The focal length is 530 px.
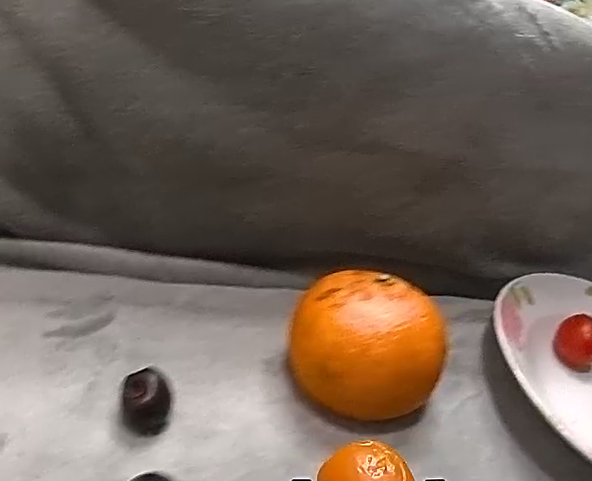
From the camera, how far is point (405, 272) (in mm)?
320

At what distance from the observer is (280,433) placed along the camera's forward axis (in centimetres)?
21.6

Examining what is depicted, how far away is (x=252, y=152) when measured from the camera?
26.0 centimetres

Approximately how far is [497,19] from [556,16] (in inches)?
1.75

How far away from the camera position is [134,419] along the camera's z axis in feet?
0.649

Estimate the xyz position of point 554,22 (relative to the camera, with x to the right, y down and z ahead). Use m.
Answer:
(0.132, -0.126, 0.250)

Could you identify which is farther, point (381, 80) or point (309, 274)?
point (309, 274)

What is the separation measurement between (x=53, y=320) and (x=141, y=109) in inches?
4.29

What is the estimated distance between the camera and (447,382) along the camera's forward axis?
10.37 inches

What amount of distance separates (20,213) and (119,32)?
0.114 metres

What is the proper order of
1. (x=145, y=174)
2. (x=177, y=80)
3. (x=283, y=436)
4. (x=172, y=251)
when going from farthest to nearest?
(x=172, y=251) > (x=145, y=174) > (x=177, y=80) > (x=283, y=436)

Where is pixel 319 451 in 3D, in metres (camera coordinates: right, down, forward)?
(0.009, 0.088, 0.212)

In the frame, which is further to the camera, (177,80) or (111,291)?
(111,291)

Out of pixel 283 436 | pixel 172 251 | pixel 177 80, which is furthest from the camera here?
pixel 172 251

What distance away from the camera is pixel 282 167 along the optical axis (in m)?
0.267

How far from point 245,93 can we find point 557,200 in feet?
0.638

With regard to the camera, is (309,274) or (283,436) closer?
(283,436)

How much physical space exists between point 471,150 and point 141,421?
0.679ft

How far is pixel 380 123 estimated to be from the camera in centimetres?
25.6

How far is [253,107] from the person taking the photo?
0.811 ft

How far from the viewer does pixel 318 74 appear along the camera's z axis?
0.240 metres

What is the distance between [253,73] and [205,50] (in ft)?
0.080

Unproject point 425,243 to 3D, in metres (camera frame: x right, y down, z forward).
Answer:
(0.074, 0.001, 0.304)
